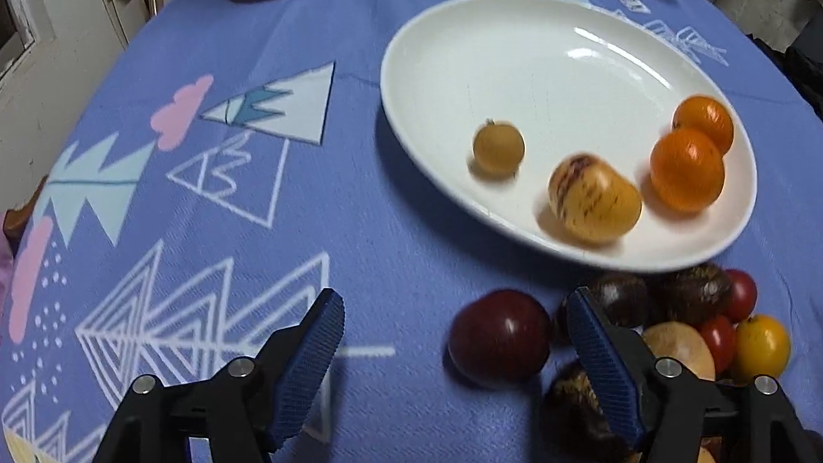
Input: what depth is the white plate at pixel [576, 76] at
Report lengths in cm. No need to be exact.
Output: about 27 centimeters
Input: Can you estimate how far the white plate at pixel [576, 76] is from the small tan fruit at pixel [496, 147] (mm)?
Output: about 135 millimeters
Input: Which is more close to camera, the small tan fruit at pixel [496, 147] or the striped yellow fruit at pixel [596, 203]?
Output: the striped yellow fruit
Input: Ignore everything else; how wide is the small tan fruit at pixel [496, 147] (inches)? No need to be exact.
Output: about 1 inch
